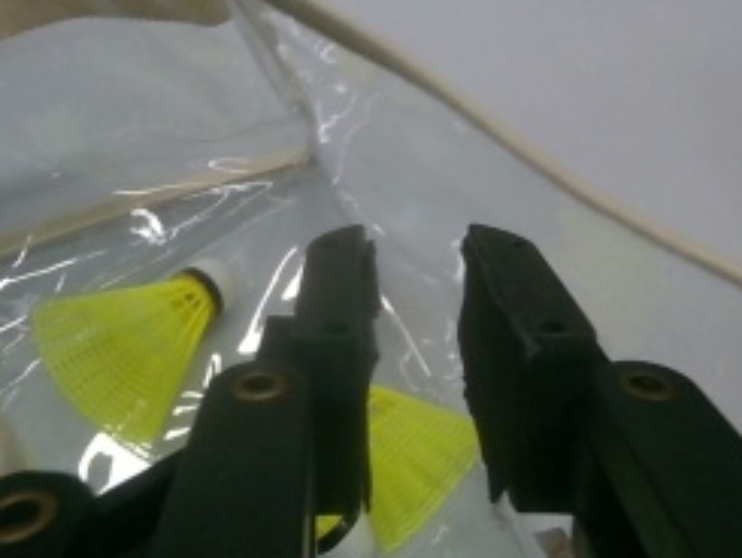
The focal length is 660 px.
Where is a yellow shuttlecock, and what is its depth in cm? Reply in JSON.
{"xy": [116, 338], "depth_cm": 28.7}
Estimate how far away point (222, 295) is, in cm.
30.5
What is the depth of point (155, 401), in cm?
28.0
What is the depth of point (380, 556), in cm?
27.5
